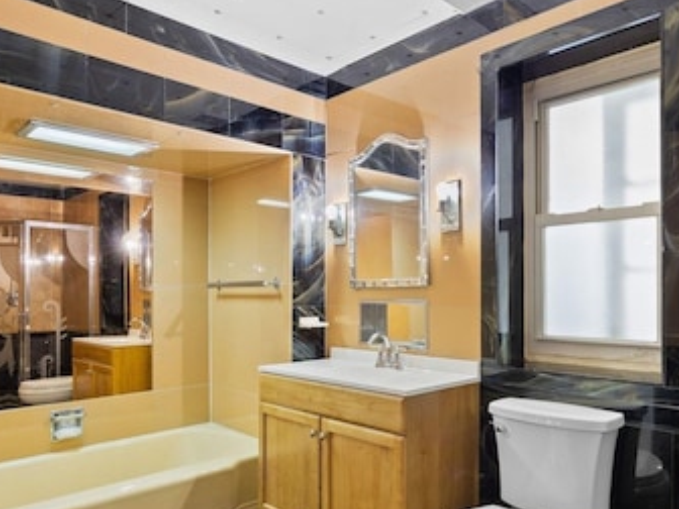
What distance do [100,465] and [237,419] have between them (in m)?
0.78

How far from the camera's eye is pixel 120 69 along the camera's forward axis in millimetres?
2503

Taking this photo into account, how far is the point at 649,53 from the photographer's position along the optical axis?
6.57 ft

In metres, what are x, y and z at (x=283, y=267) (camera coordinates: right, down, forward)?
(-0.31, 0.08, 3.10)

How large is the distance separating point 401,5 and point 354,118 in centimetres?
69

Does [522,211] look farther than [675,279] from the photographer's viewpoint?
Yes

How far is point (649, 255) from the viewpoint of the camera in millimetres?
1962

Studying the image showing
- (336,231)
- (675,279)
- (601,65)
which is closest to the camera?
(675,279)

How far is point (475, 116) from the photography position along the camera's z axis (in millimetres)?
2411

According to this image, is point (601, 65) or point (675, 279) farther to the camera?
point (601, 65)

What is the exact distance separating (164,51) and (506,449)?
7.69 ft

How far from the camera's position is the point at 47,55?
7.54ft

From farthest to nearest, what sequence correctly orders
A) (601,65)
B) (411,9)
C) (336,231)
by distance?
(336,231)
(411,9)
(601,65)

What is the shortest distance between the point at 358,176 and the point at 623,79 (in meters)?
1.37

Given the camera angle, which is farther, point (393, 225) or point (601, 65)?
point (393, 225)

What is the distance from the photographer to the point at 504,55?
2311 mm

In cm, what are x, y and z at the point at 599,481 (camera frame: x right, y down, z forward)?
(89, 78, 172)

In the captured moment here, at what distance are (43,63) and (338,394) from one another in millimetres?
1797

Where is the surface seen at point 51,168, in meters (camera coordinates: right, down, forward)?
(-1.54, -0.45, 3.03)

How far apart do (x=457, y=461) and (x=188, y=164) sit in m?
2.26

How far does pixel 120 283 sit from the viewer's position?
3.31m

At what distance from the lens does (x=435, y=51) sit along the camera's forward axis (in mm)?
2618

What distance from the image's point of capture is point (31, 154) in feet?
9.61
